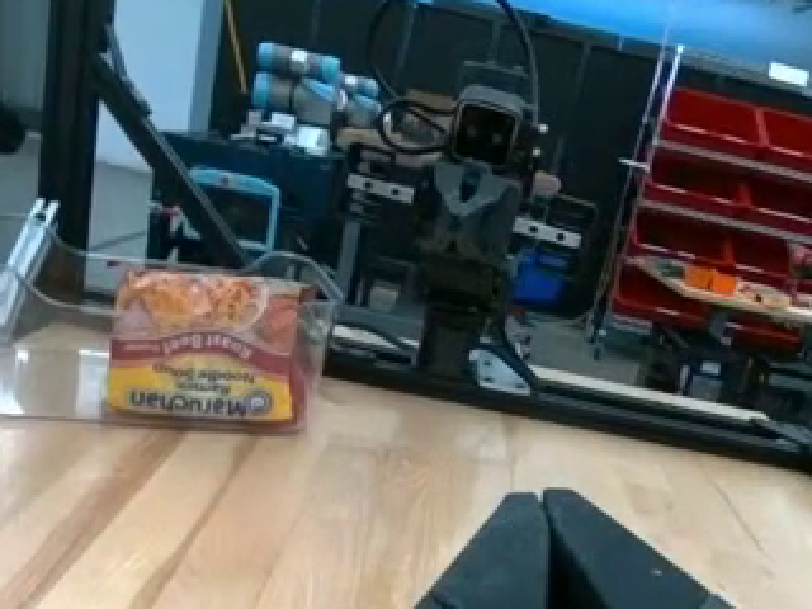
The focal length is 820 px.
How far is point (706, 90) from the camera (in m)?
4.319
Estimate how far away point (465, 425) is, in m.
0.706
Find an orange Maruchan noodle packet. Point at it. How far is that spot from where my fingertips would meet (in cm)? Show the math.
Where the fingertips would meet: at (536, 522), depth ≈ 10.9 cm
Orange Maruchan noodle packet: at (206, 356), depth ≈ 55.4 cm
Forward = object depth - fingertip depth = 55.4 - 10.9 = 44.5 cm
Right of the fingertips ≈ -17.9 cm
Down from the fingertips ≈ -3.6 cm
Straight-line distance = sqrt(forward^2 + right^2 + down^2) = sqrt(44.5^2 + (-17.9)^2 + (-3.6)^2) = 48.1 cm
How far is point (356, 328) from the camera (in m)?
0.878
